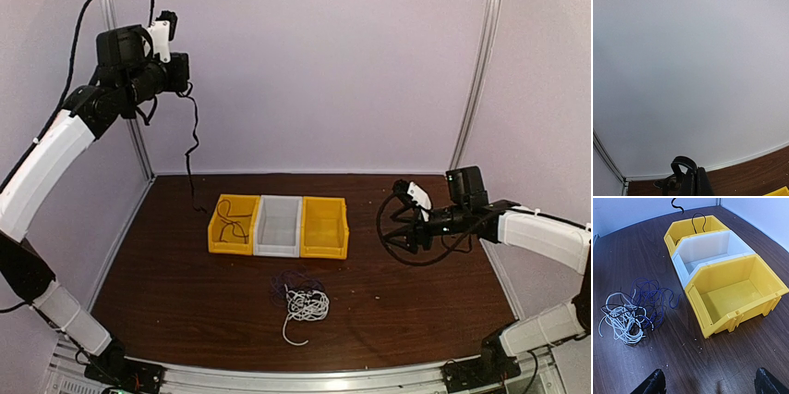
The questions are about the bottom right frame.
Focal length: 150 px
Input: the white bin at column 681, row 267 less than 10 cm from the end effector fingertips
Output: No
